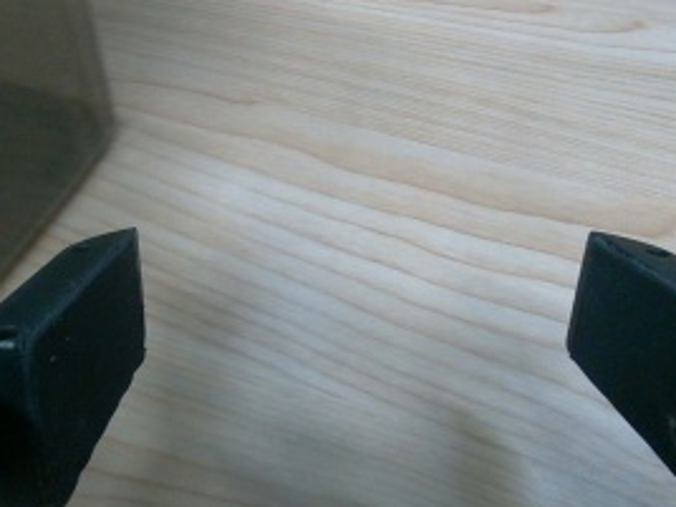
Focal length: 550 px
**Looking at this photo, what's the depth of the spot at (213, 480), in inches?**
About 4.4 inches

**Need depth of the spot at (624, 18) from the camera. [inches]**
About 8.5 inches

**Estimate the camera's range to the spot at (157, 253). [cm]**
About 14.5 centimetres

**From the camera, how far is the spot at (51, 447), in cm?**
About 6.5 centimetres

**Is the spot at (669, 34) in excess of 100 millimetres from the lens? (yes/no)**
Yes

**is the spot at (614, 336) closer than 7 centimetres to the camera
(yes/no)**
No

